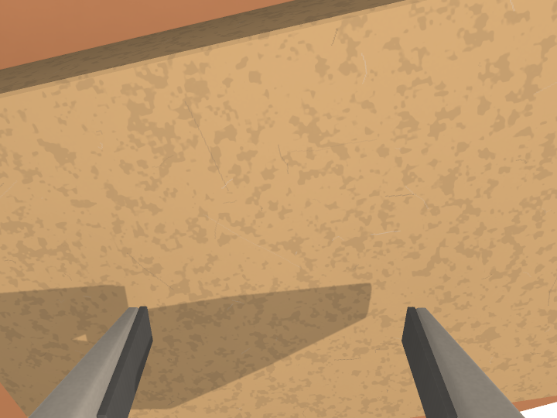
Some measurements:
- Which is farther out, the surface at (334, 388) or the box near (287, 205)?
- the surface at (334, 388)
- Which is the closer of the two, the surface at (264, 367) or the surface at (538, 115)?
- the surface at (538, 115)
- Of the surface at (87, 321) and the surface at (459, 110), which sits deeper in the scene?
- the surface at (87, 321)
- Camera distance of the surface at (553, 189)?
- 11.6cm
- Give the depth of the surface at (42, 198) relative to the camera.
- 11.5cm
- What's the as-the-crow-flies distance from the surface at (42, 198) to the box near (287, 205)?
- 6.1cm
